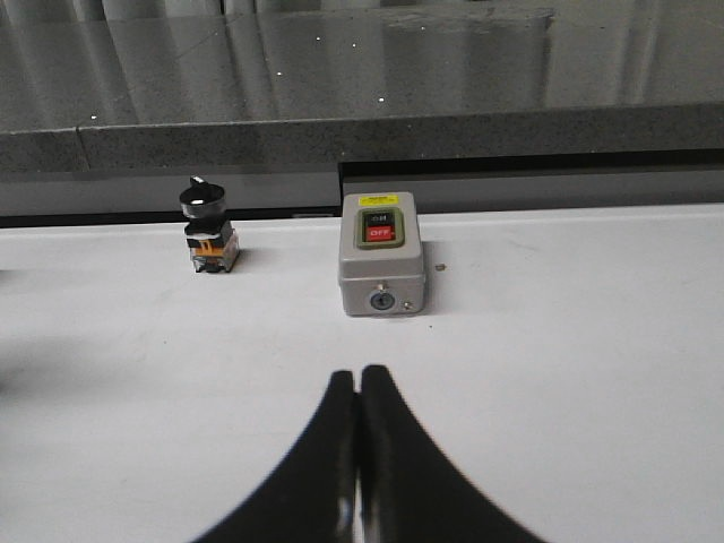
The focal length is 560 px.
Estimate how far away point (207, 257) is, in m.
0.45
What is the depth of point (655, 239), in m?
0.46
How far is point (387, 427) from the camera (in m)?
0.09
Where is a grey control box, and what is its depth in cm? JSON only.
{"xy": [380, 248], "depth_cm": 37.6}
